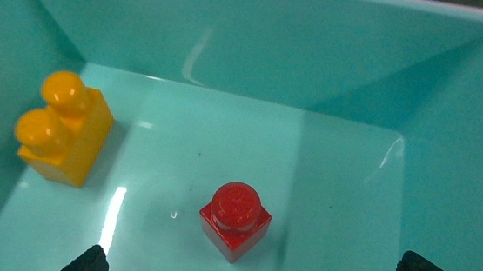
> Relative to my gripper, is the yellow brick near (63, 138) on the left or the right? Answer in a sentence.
To bring the tool in line with the yellow brick near (63, 138), nudge it left.
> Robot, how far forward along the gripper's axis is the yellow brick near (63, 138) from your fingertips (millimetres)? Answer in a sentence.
Moving straight along its axis, the tool tip reaches the level of the yellow brick near (63, 138) after 116 millimetres.
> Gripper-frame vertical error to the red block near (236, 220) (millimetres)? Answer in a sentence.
In the gripper frame, the vertical correction needed to align with the red block near (236, 220) is 36 millimetres down.
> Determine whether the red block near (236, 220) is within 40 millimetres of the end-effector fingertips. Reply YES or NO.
NO
